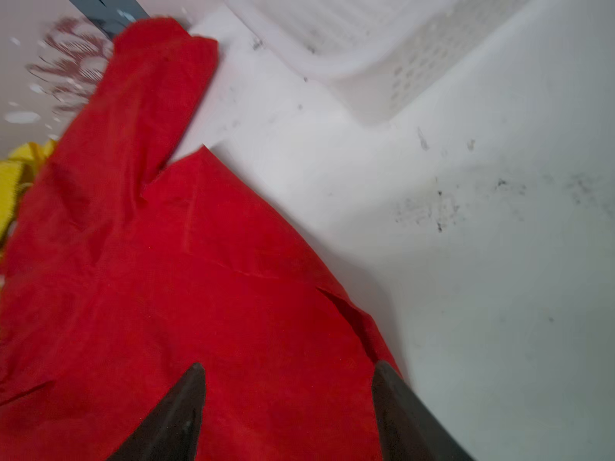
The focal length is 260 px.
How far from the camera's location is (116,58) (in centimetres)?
38.7

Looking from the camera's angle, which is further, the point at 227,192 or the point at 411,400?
the point at 227,192

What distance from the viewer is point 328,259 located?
0.708 ft

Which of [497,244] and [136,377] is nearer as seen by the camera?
[497,244]

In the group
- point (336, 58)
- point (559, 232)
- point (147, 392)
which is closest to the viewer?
point (336, 58)

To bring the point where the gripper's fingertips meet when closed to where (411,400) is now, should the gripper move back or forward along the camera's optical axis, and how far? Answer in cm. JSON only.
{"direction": "back", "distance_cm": 1.8}

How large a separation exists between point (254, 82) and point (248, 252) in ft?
0.70

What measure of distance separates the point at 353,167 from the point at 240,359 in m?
0.18

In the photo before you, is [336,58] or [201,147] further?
[201,147]

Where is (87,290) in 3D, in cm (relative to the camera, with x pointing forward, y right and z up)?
(30.8, -27.9, -7.1)

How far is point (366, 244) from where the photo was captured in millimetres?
207

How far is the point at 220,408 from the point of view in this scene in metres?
0.21

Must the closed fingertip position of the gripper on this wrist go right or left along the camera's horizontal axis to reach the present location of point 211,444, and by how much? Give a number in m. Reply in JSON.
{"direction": "left", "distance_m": 0.068}

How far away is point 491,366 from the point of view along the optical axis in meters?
0.16

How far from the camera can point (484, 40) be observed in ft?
0.71

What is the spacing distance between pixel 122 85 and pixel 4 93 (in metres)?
0.33

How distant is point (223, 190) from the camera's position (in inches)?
9.90

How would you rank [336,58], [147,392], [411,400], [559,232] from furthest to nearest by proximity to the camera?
[147,392], [559,232], [336,58], [411,400]

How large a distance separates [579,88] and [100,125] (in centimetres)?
54.4

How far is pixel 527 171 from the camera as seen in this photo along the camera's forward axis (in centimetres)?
18.1

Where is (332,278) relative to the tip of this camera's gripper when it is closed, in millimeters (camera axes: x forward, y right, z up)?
(98, 26, 16)

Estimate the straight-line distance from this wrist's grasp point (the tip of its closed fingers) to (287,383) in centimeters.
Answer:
11.8

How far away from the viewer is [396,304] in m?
0.19

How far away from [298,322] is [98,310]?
262 millimetres

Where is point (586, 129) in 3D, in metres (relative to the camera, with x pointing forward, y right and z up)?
(0.176, 0.176, 0.060)

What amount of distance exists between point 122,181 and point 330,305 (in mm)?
309

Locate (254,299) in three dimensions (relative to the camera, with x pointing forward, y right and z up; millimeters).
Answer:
(228, -48, -57)
